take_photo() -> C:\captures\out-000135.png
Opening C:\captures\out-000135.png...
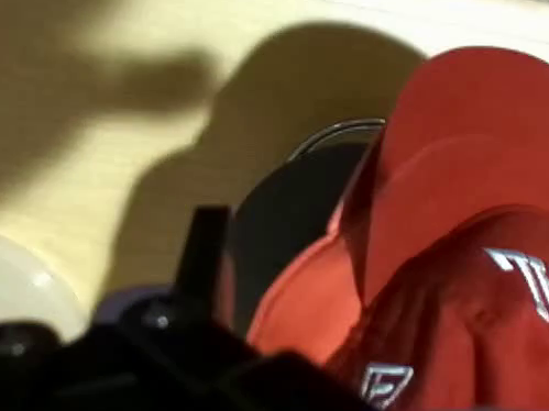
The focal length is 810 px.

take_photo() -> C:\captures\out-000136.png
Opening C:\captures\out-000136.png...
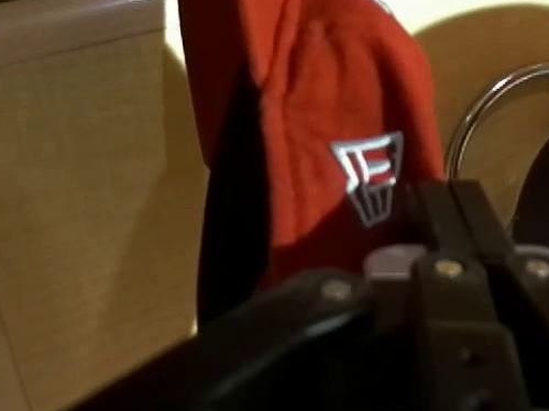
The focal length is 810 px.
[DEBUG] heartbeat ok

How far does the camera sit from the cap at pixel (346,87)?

0.177 m, roughly.

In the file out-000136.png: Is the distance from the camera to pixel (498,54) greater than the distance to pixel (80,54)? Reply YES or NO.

YES

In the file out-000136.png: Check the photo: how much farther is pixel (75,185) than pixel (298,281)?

Around 0.271 m, I think.

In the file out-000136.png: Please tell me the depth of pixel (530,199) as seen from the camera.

Maybe 0.373 m.

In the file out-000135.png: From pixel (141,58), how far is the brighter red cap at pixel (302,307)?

I get 0.260 m.

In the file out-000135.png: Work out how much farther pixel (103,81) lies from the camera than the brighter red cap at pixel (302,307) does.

Looks like 0.206 m.

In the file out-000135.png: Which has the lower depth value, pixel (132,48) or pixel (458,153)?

That's pixel (458,153).

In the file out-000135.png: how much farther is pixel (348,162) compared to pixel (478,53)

Roughly 0.095 m farther from the camera.

